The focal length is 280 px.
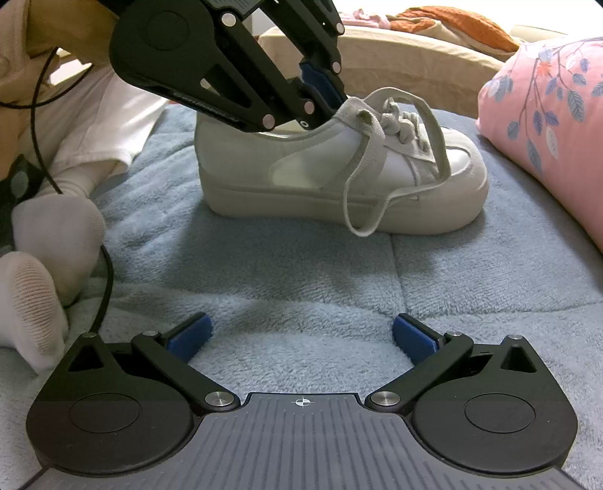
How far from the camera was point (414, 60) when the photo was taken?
64.5 centimetres

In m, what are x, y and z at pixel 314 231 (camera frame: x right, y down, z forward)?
(0.008, -0.013, 0.195)

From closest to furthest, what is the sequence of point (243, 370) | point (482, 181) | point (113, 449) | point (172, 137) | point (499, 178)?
point (113, 449) → point (243, 370) → point (482, 181) → point (499, 178) → point (172, 137)

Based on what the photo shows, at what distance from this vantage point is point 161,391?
0.052 m

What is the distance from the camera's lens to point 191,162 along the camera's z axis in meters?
0.279

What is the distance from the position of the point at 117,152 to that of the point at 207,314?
263 mm

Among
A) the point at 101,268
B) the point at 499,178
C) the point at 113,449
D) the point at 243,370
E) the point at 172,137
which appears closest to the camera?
the point at 113,449

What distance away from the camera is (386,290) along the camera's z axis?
0.523 ft

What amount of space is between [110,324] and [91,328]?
0.014 metres

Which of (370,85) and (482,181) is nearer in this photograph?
(482,181)

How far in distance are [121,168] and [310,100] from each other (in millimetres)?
261

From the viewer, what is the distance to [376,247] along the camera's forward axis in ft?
0.608

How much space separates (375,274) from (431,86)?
80.8cm

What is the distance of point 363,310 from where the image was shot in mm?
149

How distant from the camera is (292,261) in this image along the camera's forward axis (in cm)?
17.5

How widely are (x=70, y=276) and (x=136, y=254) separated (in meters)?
0.056

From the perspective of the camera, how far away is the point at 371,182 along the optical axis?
6.74 inches

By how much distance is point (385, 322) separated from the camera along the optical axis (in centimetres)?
14.3

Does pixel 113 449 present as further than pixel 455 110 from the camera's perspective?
No

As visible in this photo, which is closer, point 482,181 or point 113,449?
point 113,449

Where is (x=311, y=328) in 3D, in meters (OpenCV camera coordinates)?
(0.005, 0.040, 0.141)

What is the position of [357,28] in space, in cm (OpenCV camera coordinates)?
(17.6, -71.2, 68.4)

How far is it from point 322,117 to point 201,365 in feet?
0.490
